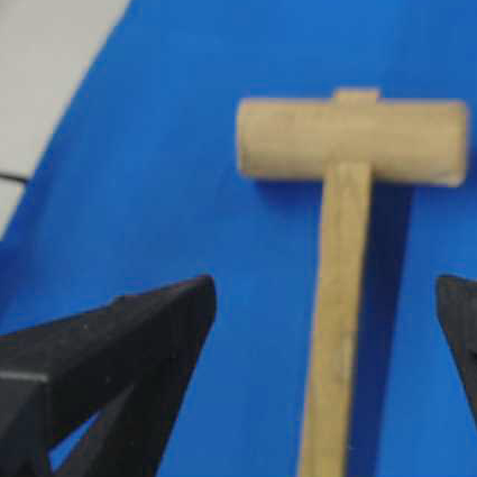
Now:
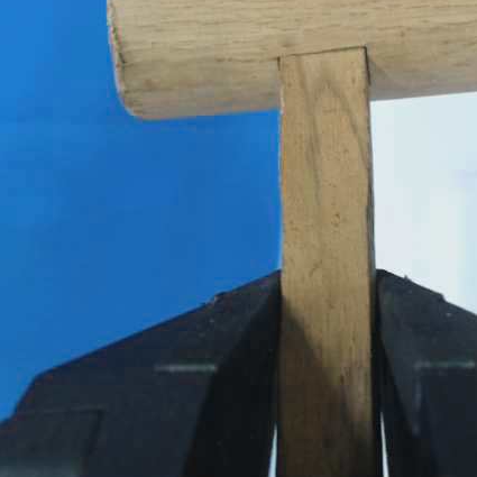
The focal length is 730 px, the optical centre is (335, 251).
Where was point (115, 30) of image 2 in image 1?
moved
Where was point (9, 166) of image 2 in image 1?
[320, 61]
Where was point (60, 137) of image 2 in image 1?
[365, 41]
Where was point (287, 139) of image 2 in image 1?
moved
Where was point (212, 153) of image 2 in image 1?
out of view
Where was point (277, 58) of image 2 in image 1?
moved
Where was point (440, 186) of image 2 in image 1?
out of view
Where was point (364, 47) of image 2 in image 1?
moved
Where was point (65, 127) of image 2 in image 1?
[370, 33]
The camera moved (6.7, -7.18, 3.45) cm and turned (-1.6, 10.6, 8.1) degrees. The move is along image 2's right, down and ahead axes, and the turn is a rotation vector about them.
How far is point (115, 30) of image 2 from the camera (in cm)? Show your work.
Same point in image 1: it moved, so can't triangulate
Estimated depth ≈ 15.4 cm
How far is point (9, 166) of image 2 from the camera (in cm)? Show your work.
Same point in image 1: (320, 61)
Lens distortion: small
With the camera's turn undone = (320, 61) rotated by (1.6, -10.6, -8.1) degrees = (153, 48)
Shift in x = 153 - 9 = 144 px
Pixels from centre = 153 - 335 = -182 px
Depth = (focal length × move right - pixels from centre × move ahead) / shift = (730 × 6.7 - (-182) × 3.45) / 144 = (4891 - (-627.9)) / 144 = 5518.9 / 144 = 38.3 cm
